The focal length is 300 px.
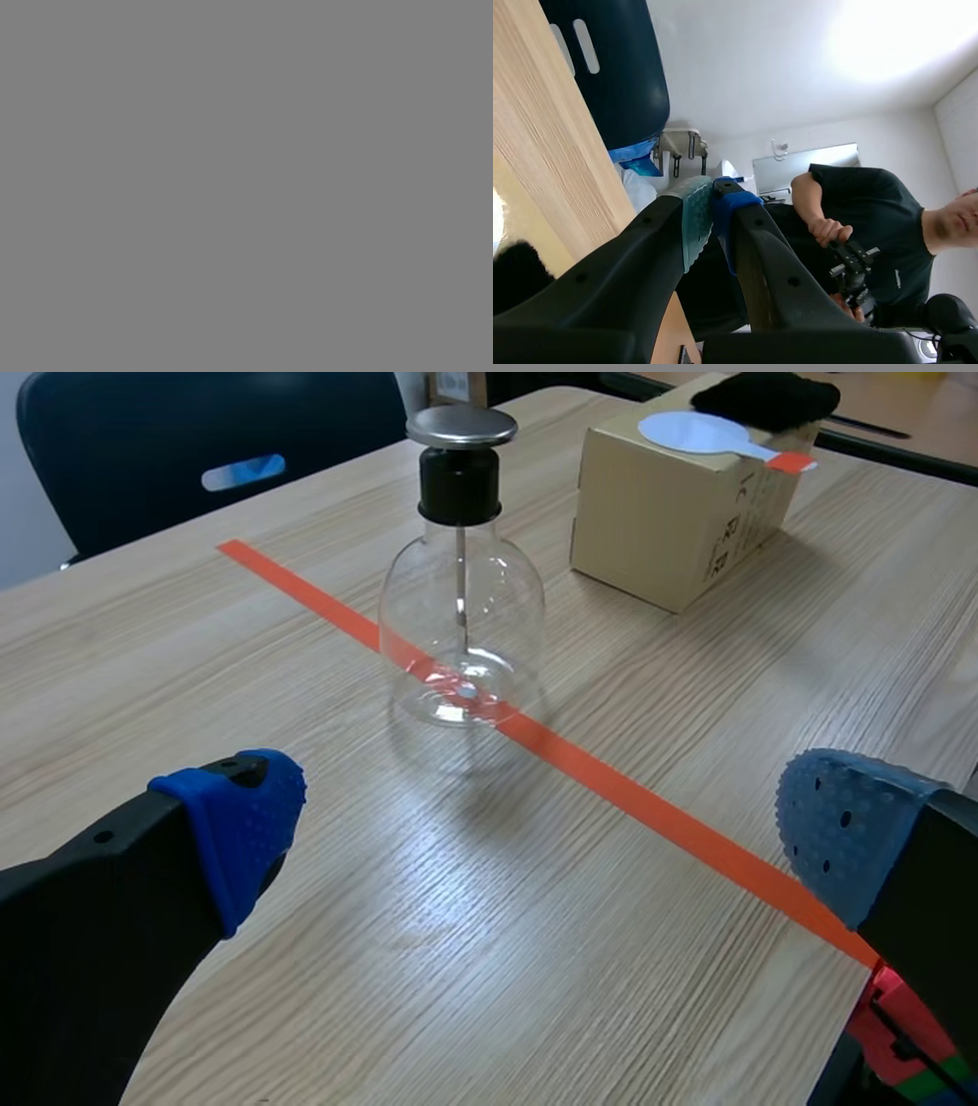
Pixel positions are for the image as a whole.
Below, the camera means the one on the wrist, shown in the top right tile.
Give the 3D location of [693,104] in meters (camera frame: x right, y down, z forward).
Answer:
(-0.323, -0.524, 2.040)

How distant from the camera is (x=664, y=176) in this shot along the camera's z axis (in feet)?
8.311

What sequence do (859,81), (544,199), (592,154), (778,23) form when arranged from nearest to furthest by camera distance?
1. (544,199)
2. (592,154)
3. (778,23)
4. (859,81)

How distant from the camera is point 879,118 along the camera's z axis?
8.735 ft

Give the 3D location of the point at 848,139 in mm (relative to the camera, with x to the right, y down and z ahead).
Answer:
(984, -368, 2685)

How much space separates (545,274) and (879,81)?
221.4 cm

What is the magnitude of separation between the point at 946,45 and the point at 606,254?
2206 mm

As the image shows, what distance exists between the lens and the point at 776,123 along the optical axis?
8.400 feet

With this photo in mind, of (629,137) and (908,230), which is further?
(908,230)

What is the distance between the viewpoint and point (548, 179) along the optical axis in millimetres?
380

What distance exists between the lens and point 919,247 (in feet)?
2.820

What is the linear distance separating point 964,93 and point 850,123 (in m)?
0.849

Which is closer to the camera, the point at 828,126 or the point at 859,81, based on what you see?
the point at 859,81

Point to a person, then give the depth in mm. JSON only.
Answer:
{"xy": [871, 204], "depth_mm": 875}

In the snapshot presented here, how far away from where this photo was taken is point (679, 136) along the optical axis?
7.723 feet

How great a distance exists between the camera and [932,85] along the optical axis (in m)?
2.222

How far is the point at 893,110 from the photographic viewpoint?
2.590m

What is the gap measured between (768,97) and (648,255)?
2.108 m
